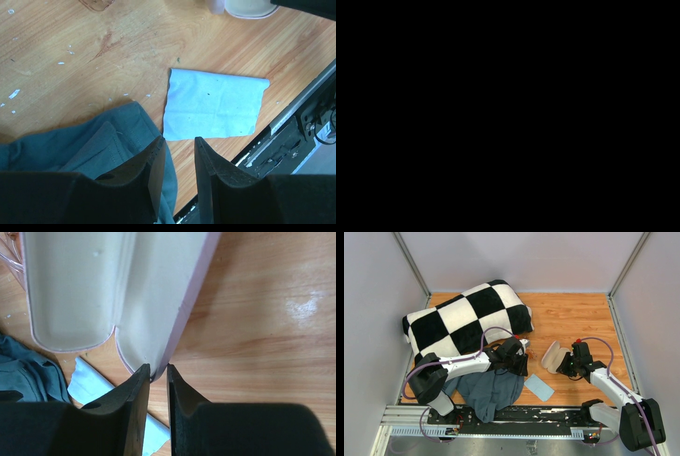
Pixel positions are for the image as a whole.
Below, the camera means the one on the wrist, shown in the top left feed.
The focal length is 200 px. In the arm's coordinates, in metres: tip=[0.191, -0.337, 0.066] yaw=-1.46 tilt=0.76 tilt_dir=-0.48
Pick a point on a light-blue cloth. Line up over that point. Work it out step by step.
Light-blue cloth: pixel (213, 105)
Spot straight below the gripper: (153, 119)
Error right in the picture: about 0.072 m
Error up in the picture: about 0.008 m
Picture right, in the arm's axes = (cos(yaw), sin(yaw)) = (cos(-1.46), sin(-1.46)) = (0.111, -0.994)
Picture up, in the arm's axes = (-sin(yaw), cos(yaw)) = (0.994, 0.111)
Move = error right * picture right + error up * picture up = 0.072 * (0.111, -0.994) + 0.008 * (0.994, 0.111) = (0.016, -0.071) m
Goal = tip + move = (0.191, -0.337) + (0.016, -0.071) = (0.207, -0.408) m
Length of the move = sqrt(0.016^2 + (-0.071)^2) = 0.073 m
Lined up before the move (within 0.02 m)? 0.073 >= 0.02, so no
